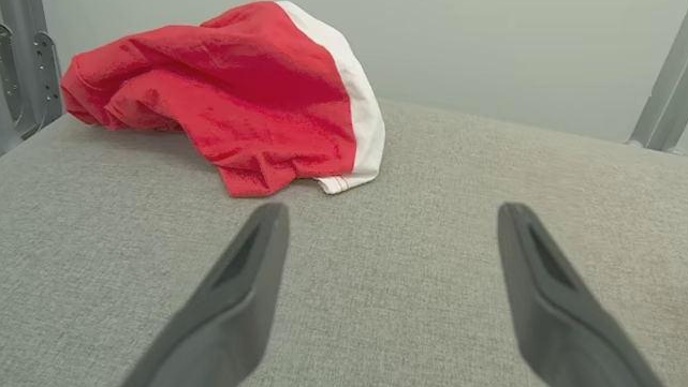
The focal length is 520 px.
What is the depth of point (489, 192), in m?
0.38
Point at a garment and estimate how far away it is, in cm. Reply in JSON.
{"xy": [250, 80], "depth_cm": 36.3}
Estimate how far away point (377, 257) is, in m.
0.31
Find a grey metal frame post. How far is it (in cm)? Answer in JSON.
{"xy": [674, 109], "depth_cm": 80.4}
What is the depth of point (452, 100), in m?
0.83
